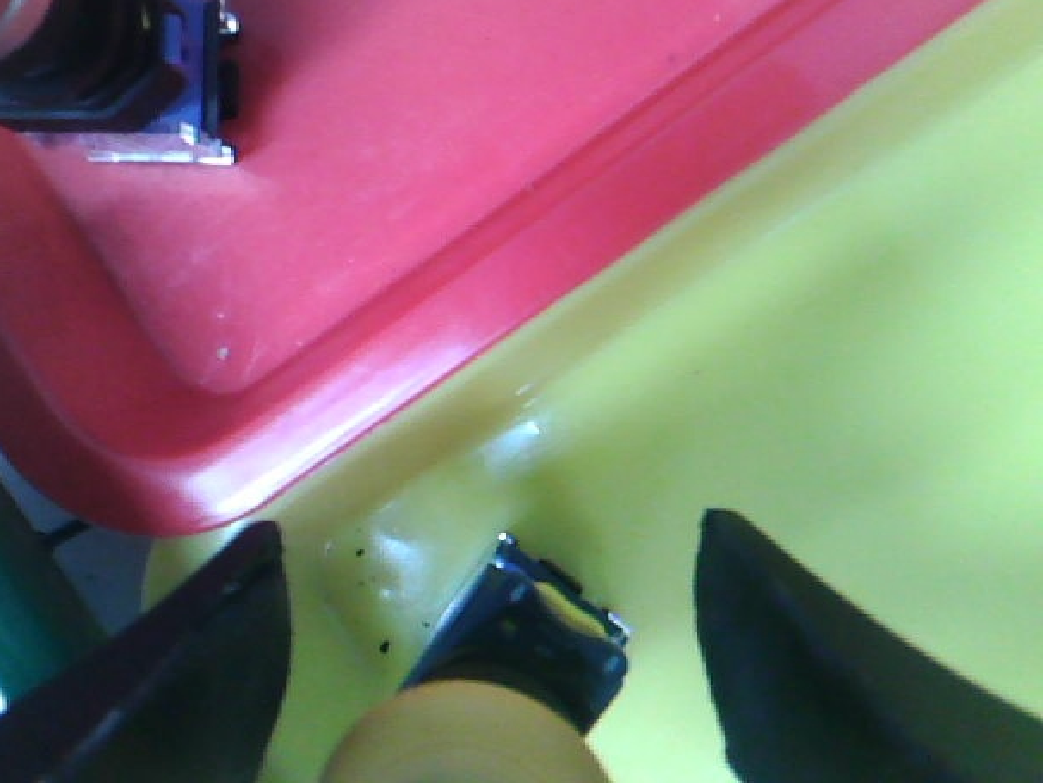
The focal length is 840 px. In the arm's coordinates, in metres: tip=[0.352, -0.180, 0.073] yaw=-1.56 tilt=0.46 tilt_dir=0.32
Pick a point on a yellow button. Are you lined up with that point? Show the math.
Yellow button: pixel (484, 723)
Going straight down, the gripper lands at: (538, 529)
Offset right in the picture ~ 0.000 m
Offset up in the picture ~ -0.012 m
Picture right, in the arm's axes = (cos(yaw), sin(yaw)) = (cos(-1.56), sin(-1.56)) = (0.011, -1.000)
Picture up, in the arm's axes = (-sin(yaw), cos(yaw)) = (1.000, 0.011)
Move = offset right * picture right + offset up * picture up = 0.000 * (0.011, -1.000) + (-0.012) * (1.000, 0.011) = (-0.012, 0.000) m
Target = tip + move = (0.352, -0.180) + (-0.012, 0.000) = (0.340, -0.180) m
Distance to move = sqrt((-0.012)**2 + 0.000**2) = 0.012 m
Lined up (within 0.02 m)? 0.012 < 0.02, so yes
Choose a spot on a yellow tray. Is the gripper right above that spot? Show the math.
Yellow tray: pixel (802, 336)
Going straight down, the gripper lands at: (538, 529)
Offset right in the picture ~ 0.052 m
Offset up in the picture ~ 0.036 m
Picture right, in the arm's axes = (cos(yaw), sin(yaw)) = (cos(-1.56), sin(-1.56)) = (0.011, -1.000)
Picture up, in the arm's axes = (-sin(yaw), cos(yaw)) = (1.000, 0.011)
Move = offset right * picture right + offset up * picture up = 0.052 * (0.011, -1.000) + 0.036 * (1.000, 0.011) = (0.037, -0.052) m
Target = tip + move = (0.352, -0.180) + (0.037, -0.052) = (0.389, -0.232) m
Distance to move = sqrt(0.037**2 + (-0.052)**2) = 0.064 m
Lined up (within 0.02 m)? 0.064 >= 0.02, so no
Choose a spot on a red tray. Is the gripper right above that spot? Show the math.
Red tray: pixel (458, 164)
Going straight down, the gripper lands at: (538, 529)
Offset right in the picture ~ -0.013 m
Offset up in the picture ~ 0.074 m
Picture right, in the arm's axes = (cos(yaw), sin(yaw)) = (cos(-1.56), sin(-1.56)) = (0.011, -1.000)
Picture up, in the arm's axes = (-sin(yaw), cos(yaw)) = (1.000, 0.011)
Move = offset right * picture right + offset up * picture up = -0.013 * (0.011, -1.000) + 0.074 * (1.000, 0.011) = (0.074, 0.014) m
Target = tip + move = (0.352, -0.180) + (0.074, 0.014) = (0.426, -0.166) m
Distance to move = sqrt(0.074**2 + 0.014**2) = 0.075 m
Lined up (within 0.02 m)? 0.075 >= 0.02, so no
